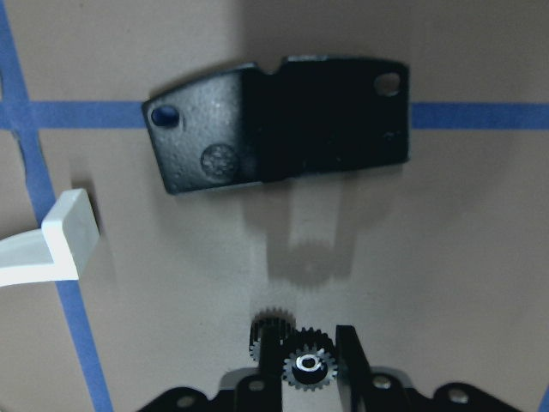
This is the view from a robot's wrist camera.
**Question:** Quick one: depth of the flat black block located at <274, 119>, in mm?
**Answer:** approx. 133 mm

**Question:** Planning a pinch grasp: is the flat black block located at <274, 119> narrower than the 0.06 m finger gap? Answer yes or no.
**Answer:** yes

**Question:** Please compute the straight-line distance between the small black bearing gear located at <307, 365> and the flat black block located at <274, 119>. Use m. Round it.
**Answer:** approx. 0.09 m

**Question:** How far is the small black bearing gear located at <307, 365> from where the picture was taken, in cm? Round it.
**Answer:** approx. 15 cm

